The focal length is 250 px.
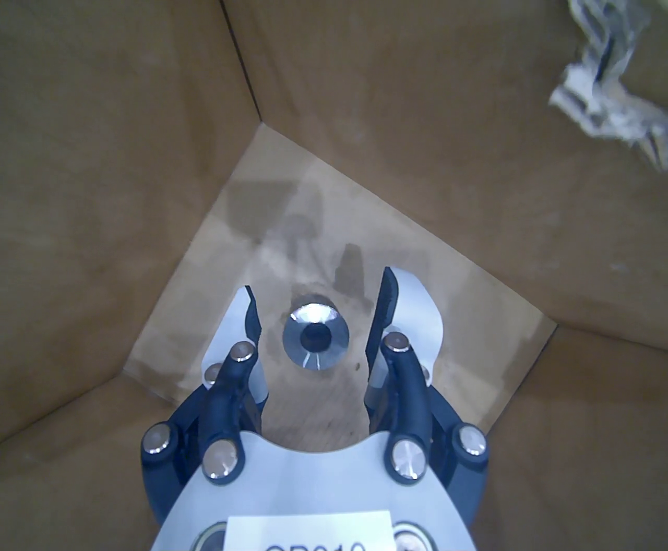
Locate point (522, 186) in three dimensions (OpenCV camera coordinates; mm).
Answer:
(78, -35, 99)

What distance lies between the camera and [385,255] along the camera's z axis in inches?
7.62

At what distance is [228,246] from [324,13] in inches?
5.75

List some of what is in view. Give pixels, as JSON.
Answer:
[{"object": "metal cylinder", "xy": [315, 339]}, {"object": "crumpled wrapper", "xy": [605, 104]}]

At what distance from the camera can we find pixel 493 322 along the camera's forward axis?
20.4cm

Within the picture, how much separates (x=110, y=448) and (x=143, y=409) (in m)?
0.039

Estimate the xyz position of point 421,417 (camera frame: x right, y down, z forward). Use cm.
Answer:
(2.4, 3.7, 6.5)

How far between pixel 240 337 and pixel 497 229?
0.142m

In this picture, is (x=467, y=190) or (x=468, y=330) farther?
(x=468, y=330)

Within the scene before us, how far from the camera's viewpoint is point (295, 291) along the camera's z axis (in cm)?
19.0

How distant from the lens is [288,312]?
191 mm

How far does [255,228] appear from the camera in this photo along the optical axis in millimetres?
185

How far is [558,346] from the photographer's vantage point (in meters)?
0.201

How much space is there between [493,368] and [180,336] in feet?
0.818

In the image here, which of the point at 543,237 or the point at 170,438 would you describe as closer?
the point at 170,438

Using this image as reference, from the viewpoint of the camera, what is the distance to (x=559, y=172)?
0.083m

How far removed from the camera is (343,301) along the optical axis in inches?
7.63
